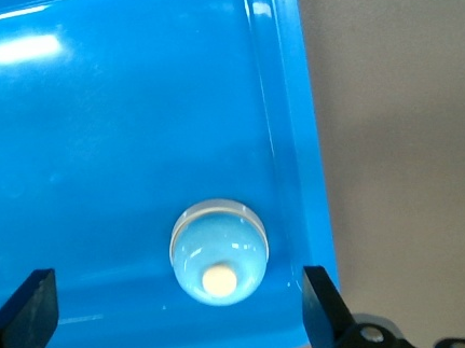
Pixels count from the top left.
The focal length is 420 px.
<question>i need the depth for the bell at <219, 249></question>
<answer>24.2 cm</answer>
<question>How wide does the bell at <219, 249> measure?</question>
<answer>6.1 cm</answer>
